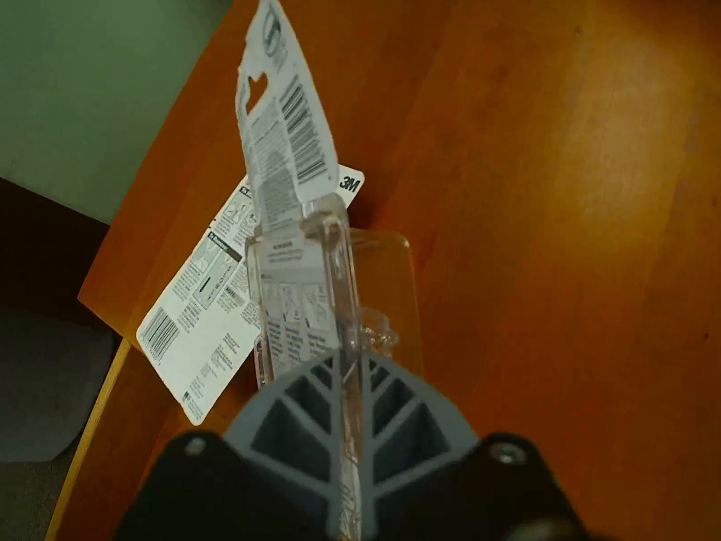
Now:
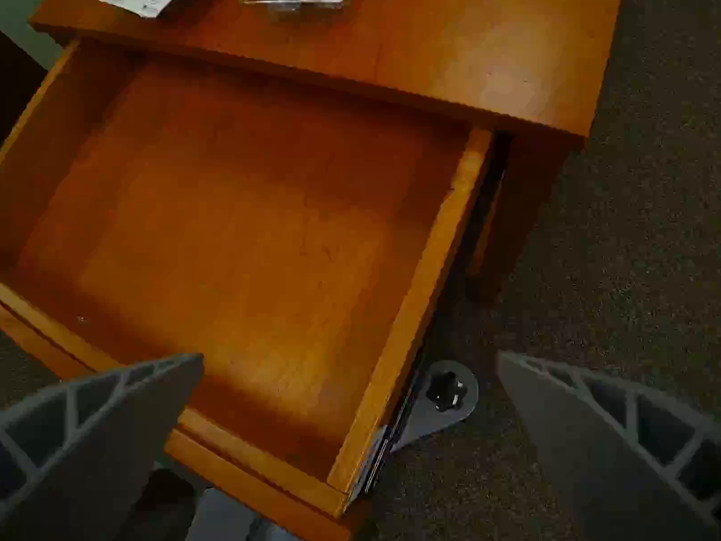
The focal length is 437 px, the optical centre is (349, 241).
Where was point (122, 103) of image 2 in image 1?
hidden
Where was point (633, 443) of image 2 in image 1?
on the gripper
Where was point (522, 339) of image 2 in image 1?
hidden
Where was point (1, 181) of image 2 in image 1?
[78, 498]
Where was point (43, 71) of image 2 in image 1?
hidden
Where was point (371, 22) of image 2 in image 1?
hidden
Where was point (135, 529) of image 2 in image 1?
out of view
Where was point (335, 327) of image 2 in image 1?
out of view
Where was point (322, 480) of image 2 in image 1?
out of view
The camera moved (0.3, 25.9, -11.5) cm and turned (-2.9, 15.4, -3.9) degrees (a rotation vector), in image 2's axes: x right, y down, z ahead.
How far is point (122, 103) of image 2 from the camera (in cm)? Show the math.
In image 1: hidden, so can't triangulate
Depth ≈ 48.5 cm
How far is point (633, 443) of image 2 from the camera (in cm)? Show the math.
In image 1: it moves with the camera, so can't triangulate
Depth ≈ 6.2 cm
